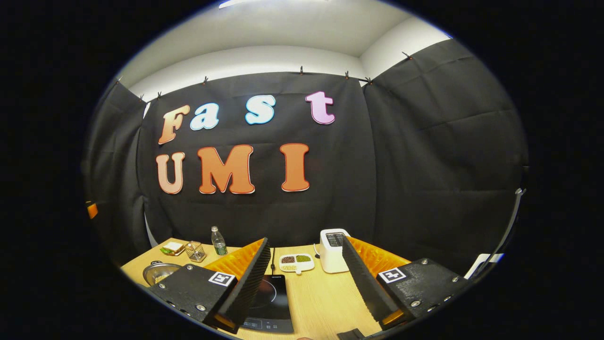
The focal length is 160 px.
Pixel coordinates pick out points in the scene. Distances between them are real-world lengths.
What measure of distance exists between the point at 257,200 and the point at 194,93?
43.70 inches

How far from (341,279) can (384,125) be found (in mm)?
1044

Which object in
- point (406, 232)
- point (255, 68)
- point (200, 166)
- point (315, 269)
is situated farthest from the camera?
point (255, 68)

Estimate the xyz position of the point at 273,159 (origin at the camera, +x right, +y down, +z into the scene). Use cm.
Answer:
(-17.6, -9.9, 90.1)

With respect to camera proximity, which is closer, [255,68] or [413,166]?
[413,166]

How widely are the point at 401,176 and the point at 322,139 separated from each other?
0.570 meters

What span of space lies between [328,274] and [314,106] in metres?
1.085

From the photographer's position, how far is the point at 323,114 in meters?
0.955

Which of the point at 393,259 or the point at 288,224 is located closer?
the point at 393,259

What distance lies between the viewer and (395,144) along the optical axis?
81.2 cm

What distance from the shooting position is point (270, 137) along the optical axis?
34.66 inches

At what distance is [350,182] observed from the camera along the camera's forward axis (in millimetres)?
964

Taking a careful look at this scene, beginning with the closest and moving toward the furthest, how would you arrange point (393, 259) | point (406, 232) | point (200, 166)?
point (393, 259), point (406, 232), point (200, 166)

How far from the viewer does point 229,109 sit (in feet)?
2.801

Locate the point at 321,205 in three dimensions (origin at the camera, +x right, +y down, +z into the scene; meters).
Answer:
(0.118, 0.229, 0.942)

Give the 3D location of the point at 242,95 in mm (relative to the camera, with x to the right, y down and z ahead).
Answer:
(-421, -629, 874)

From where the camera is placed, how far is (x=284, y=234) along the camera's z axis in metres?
0.897

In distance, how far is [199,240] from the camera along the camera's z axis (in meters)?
0.797

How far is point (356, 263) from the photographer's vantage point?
9.6cm

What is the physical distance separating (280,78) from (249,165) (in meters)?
0.778

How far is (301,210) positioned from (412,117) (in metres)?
0.944

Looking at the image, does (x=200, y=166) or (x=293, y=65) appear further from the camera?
(x=293, y=65)

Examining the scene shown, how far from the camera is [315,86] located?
3.122ft
